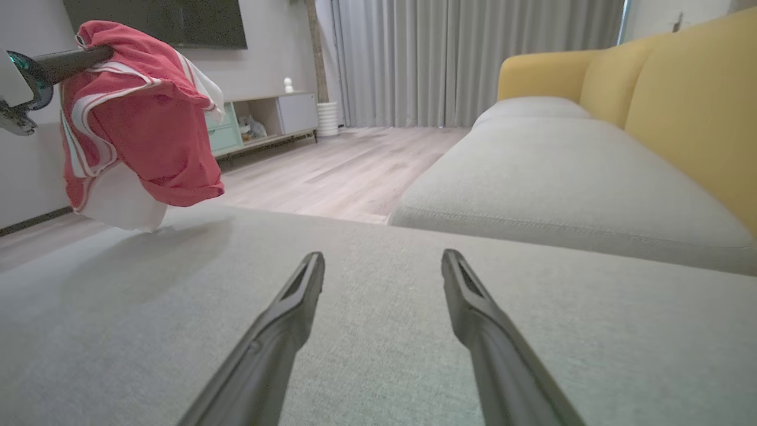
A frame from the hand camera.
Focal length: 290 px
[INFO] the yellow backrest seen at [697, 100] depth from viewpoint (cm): 63.8
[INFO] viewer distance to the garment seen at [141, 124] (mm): 300
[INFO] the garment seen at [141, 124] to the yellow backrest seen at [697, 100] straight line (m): 1.068
